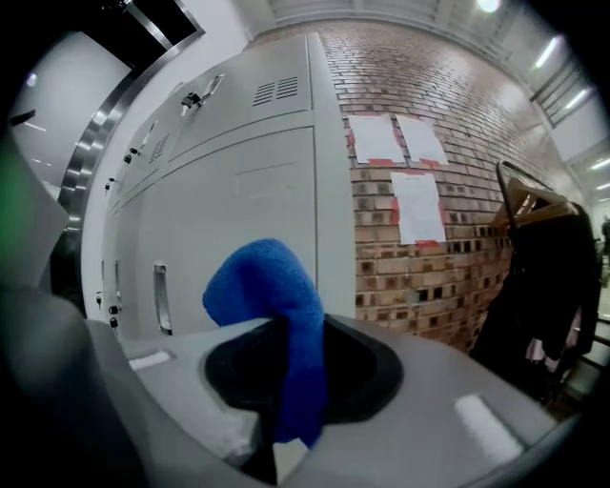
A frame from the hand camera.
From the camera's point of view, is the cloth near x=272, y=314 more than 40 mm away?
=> Yes
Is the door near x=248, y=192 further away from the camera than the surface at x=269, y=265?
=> Yes
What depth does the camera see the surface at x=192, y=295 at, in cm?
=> I'd estimate 13.9 cm.
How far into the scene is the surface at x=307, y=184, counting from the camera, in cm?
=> Looks like 12.4 cm.
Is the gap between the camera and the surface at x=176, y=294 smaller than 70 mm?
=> No
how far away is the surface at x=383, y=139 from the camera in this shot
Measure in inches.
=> Looks like 20.5 in.
